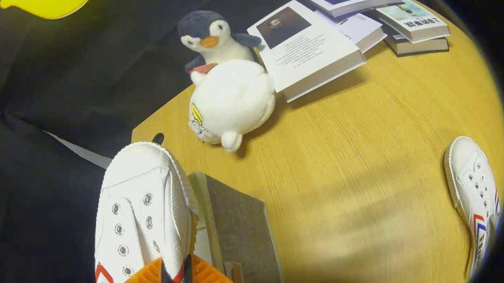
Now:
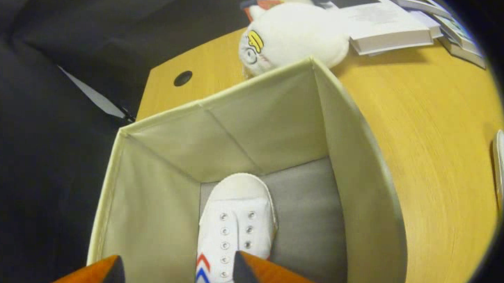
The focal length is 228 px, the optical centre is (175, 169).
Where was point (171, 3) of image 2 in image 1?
[133, 69]
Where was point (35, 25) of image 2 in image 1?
[22, 101]
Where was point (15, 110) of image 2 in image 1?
[27, 181]
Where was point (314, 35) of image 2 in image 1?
[239, 102]
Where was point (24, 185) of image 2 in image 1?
[50, 243]
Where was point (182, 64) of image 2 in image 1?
[155, 125]
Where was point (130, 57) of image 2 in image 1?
[113, 121]
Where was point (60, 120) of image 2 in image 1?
[67, 184]
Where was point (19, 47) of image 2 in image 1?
[15, 122]
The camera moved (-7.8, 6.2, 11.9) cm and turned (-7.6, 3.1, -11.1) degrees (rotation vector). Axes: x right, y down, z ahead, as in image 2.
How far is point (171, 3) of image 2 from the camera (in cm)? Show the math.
In image 1: (133, 69)
Lens distortion: too large to triangulate
Depth by eye ≈ 47.8 cm
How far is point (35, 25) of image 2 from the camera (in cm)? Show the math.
In image 1: (22, 101)
Lens distortion: too large to triangulate
Depth by eye ≈ 52.9 cm
